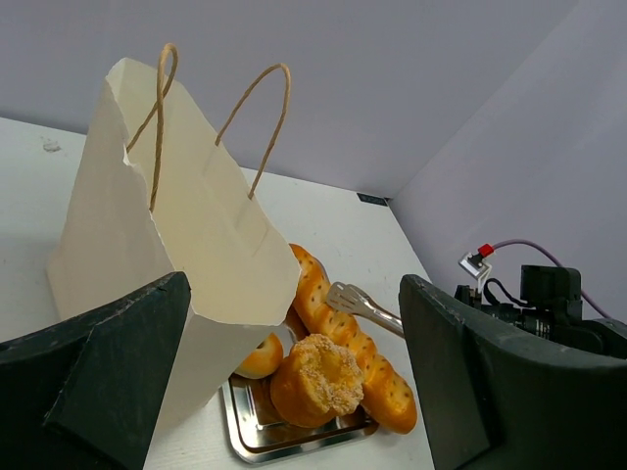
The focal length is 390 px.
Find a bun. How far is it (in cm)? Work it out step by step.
Location: (265, 359)
Endpoints: (249, 377), (280, 343)
Size in pixels = sqrt((280 - 249)^2 + (377 - 343)^2) = 46 px
Physical size: about 6.8 cm
Depth = focal length * physical size / size in pixels = 390 * 6.8 / 46 = 57.7 cm
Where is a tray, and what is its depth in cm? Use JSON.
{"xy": [262, 440], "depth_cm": 51.4}
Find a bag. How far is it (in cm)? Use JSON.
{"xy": [199, 224], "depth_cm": 40.4}
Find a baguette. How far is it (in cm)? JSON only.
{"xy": [388, 401], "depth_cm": 58.9}
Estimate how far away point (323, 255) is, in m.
0.832
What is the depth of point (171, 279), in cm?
13.7
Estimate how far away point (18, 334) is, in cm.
45.1
